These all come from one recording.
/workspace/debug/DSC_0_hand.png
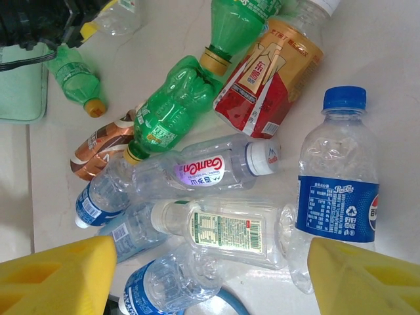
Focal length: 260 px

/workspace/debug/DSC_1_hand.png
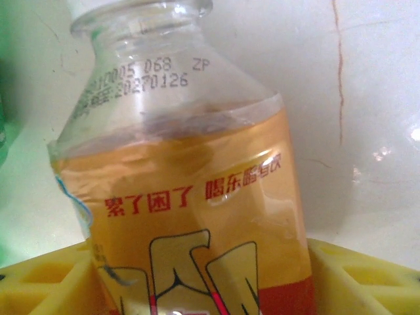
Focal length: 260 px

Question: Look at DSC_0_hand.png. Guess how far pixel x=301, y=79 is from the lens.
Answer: 21.7cm

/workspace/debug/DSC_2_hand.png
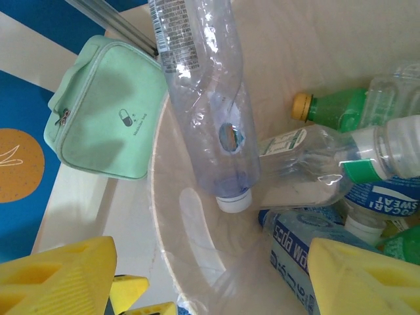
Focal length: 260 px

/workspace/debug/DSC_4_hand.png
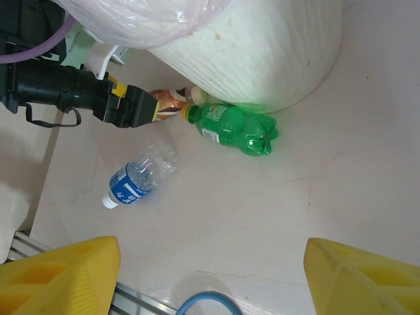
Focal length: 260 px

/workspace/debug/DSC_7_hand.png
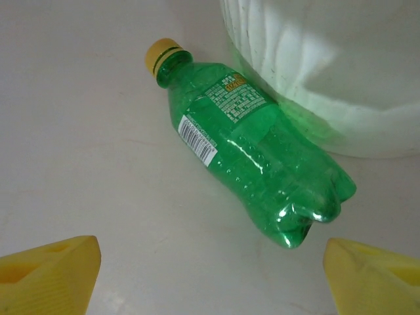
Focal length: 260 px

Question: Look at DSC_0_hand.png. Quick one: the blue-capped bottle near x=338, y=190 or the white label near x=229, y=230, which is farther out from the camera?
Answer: the white label

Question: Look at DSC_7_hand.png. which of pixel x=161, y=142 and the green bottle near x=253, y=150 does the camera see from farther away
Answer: pixel x=161, y=142

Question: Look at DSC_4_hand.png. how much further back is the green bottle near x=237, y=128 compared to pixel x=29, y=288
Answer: 29.3cm

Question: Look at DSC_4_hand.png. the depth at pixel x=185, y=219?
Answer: 42.5cm

